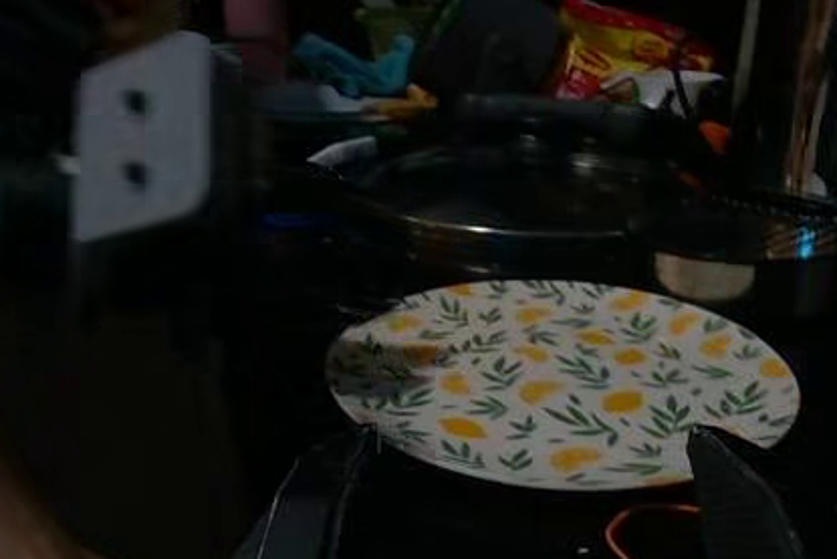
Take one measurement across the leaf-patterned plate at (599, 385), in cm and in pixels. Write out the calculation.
True span ≈ 18.0 cm
Edges: (331, 385), (797, 385)
Span in the image = 797 - 331 = 466 px
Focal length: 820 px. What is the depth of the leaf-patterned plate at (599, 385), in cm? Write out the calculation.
Distance from the camera = focal length · true span / span in the image = 820 · 18.0 / 466 = 31.7 cm
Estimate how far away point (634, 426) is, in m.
0.30
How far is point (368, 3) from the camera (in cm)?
105.3
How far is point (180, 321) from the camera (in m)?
0.24
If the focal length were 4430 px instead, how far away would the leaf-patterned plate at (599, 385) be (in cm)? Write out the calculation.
Distance from the camera = focal length · true span / span in the image = 4430 · 18.0 / 466 = 171.1 cm
